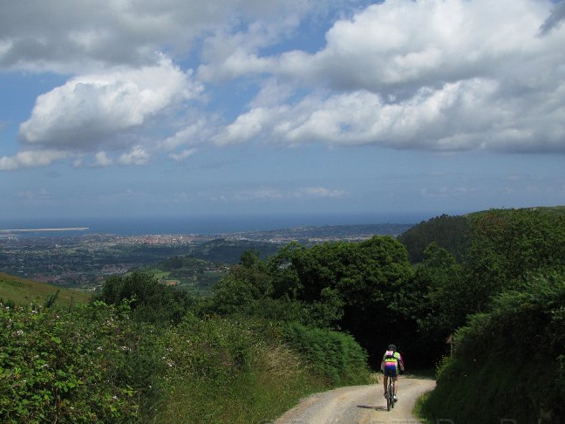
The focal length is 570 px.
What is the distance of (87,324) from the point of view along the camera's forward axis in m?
7.73

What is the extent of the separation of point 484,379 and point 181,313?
15130 millimetres

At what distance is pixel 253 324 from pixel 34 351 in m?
13.3

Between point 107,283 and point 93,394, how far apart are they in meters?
30.1

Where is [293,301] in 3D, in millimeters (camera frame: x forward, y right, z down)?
(32385, 608, 5100)

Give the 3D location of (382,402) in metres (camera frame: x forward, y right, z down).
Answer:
(16.09, 2.80, 5.36)

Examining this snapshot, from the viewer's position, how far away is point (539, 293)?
1033 centimetres

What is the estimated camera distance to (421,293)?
39.4 meters

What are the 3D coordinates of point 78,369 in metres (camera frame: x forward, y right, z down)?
(6.74, -2.45, 1.90)

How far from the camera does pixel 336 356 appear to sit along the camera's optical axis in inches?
936

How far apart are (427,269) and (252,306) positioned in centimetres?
1906

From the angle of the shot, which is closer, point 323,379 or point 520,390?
point 520,390

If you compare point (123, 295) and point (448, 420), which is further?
point (123, 295)

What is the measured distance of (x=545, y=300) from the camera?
32.6 ft

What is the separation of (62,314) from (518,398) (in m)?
7.71

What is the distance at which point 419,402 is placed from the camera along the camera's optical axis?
1594cm

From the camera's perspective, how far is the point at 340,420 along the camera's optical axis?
41.9 ft

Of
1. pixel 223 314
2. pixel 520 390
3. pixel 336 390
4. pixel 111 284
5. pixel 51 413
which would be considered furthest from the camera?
pixel 111 284

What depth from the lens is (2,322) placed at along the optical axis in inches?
259

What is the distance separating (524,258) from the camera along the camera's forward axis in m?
30.9

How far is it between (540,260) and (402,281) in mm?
10285

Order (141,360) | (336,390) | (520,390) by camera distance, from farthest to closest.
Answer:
(336,390) > (520,390) > (141,360)

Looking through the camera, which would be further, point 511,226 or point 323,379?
point 511,226
